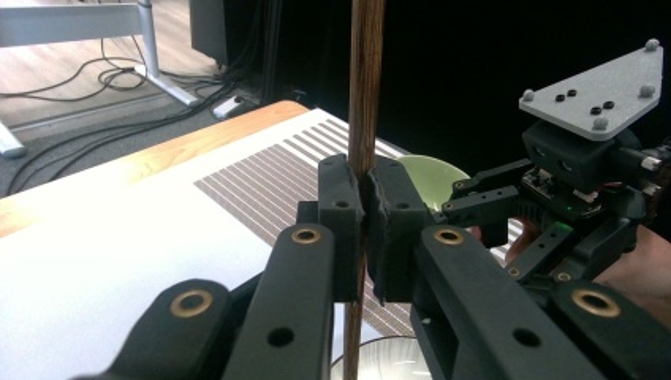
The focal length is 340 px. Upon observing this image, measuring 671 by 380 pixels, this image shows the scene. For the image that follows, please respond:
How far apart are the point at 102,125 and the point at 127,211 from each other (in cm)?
144.8

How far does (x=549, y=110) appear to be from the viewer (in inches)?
6.92

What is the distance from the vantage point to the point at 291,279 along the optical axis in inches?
2.46

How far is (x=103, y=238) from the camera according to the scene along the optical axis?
1.128 ft

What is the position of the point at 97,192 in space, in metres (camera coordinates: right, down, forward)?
(-0.276, 0.003, 0.396)

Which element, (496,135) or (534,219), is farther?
(496,135)

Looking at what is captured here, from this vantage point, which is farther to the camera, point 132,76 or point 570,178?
point 132,76

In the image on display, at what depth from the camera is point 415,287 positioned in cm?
8.4

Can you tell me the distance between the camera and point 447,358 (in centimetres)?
6.9

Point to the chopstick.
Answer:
(364, 119)

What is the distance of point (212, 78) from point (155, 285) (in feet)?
6.616

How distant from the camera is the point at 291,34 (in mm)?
1570

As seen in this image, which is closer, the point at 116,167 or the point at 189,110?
the point at 116,167

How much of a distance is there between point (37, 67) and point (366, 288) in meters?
2.274

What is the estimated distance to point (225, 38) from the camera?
1.724 m

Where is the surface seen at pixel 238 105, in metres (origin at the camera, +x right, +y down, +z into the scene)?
(-0.524, -0.457, 1.855)

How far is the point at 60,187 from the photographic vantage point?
40.5 cm

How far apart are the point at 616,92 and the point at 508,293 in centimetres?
16.5
